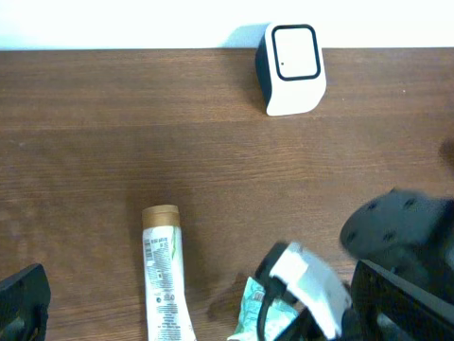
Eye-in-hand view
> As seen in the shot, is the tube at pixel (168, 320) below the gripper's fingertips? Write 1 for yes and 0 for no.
1
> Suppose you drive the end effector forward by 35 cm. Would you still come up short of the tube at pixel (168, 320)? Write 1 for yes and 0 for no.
0
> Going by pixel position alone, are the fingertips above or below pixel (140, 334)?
above
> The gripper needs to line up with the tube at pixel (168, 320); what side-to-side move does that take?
left 1.5 in
